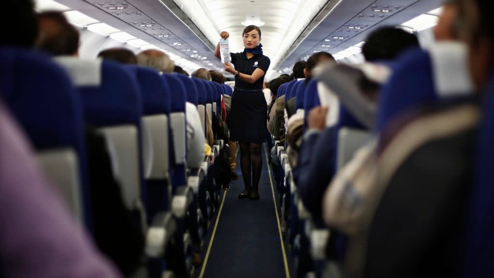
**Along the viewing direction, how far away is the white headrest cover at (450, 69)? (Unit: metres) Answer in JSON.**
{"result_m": 2.50}

